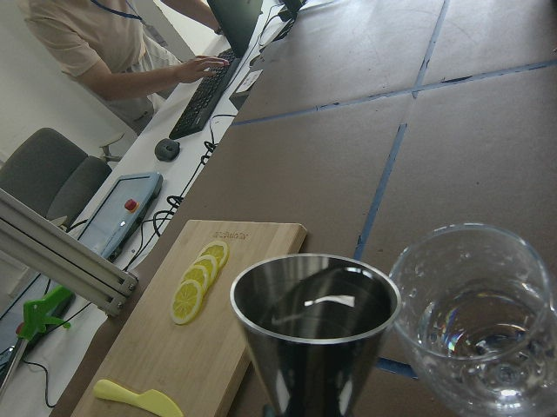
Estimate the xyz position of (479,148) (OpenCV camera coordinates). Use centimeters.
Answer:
(22.7, -7.1, 45.6)

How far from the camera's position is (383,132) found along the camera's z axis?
565 millimetres

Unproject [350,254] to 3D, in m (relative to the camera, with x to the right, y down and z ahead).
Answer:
(0.082, 0.050, 0.463)

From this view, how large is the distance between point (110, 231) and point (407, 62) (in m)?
0.791

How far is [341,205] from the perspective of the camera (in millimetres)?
521

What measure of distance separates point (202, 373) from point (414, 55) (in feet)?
1.826

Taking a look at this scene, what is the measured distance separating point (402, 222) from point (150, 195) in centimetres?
75.3

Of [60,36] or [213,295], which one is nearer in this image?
[213,295]

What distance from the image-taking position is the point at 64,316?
0.940 m

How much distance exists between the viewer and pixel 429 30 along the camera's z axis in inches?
26.06

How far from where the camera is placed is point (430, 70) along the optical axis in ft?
1.950

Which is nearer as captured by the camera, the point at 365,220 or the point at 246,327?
the point at 246,327

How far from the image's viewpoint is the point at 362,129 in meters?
0.595

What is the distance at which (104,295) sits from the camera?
24.29 inches

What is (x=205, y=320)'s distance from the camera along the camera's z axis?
50.2cm

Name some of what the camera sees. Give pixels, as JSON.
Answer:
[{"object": "glass", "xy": [474, 317]}]

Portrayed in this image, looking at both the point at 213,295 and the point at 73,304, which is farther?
the point at 73,304

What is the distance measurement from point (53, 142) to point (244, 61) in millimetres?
1227
